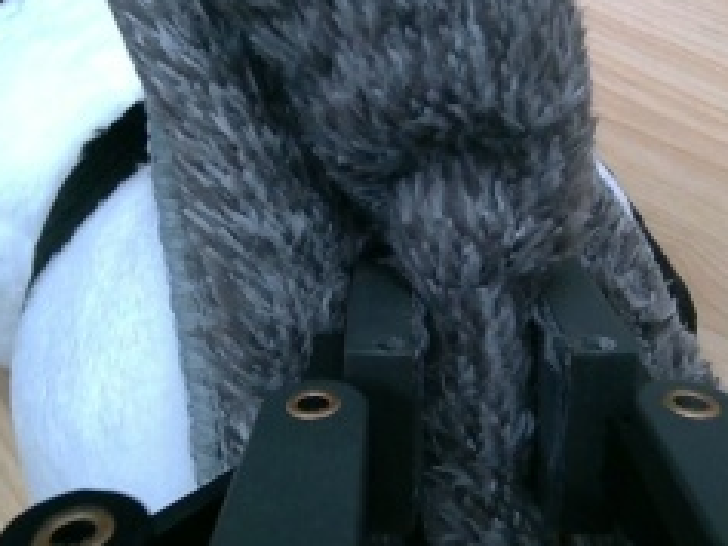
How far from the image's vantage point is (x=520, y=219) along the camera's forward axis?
0.277 feet

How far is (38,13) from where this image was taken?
0.661 feet

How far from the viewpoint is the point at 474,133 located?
82mm

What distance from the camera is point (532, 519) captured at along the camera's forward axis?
0.282 ft

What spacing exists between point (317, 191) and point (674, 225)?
0.181m

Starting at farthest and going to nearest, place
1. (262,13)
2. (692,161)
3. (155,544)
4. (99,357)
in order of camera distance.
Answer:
1. (692,161)
2. (99,357)
3. (262,13)
4. (155,544)

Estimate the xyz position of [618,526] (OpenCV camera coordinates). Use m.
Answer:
(0.030, 0.029, 0.076)

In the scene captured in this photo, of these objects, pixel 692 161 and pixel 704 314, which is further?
pixel 692 161

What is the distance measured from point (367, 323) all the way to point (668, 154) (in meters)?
0.209

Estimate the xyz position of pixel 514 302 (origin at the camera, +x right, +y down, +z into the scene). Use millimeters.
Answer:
(20, 4, 85)

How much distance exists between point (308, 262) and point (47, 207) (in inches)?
4.09

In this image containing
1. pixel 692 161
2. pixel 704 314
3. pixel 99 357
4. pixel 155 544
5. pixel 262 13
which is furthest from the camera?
pixel 692 161

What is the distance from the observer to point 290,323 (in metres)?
0.092

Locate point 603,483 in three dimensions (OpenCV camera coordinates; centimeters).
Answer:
(2.9, 2.5, 7.9)

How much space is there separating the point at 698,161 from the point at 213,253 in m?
0.215

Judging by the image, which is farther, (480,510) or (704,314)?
(704,314)

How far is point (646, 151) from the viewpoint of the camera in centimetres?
25.0

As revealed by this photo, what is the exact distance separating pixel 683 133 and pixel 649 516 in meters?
0.221

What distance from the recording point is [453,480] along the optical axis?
8.6 centimetres

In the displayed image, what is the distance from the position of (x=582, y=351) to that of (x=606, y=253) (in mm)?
34

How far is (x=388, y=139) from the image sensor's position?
8.4cm

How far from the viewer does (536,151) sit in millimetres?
84

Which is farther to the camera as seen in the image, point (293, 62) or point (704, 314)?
point (704, 314)
